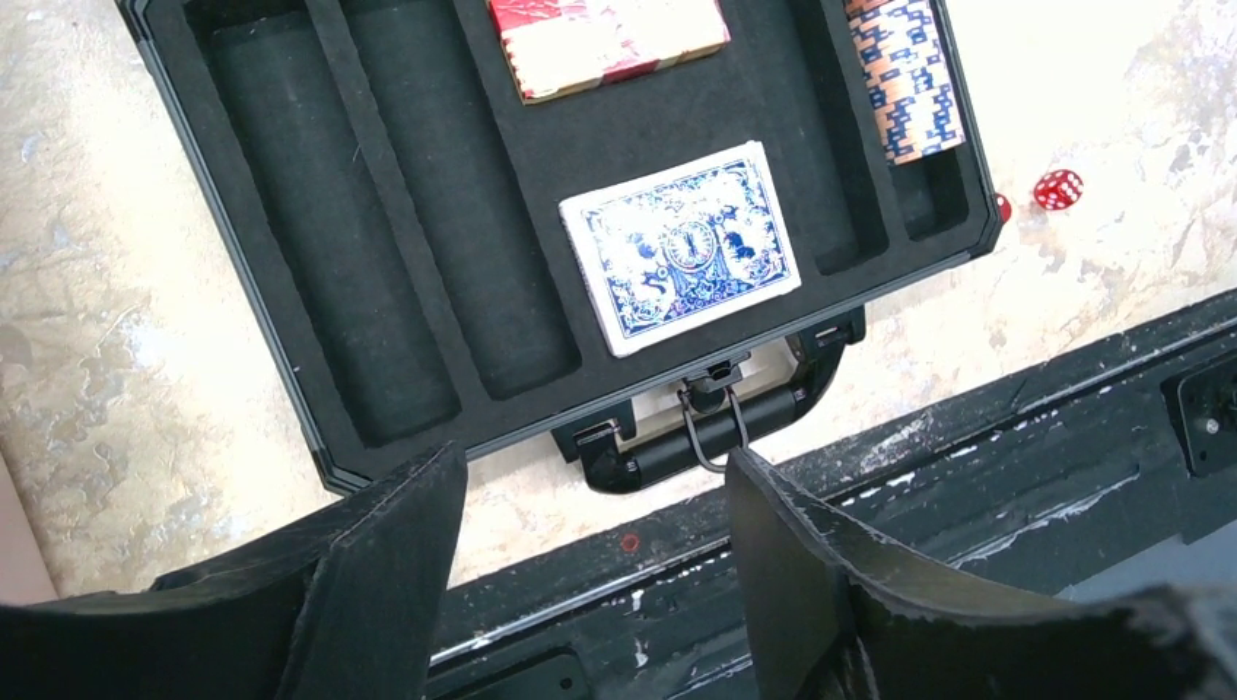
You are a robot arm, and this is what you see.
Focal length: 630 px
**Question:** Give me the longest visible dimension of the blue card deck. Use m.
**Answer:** 0.091 meters.

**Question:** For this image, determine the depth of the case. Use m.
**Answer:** 0.239 meters.

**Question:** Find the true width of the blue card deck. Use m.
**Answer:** 0.065 meters.

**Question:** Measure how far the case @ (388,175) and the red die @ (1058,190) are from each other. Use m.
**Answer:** 0.371 meters.

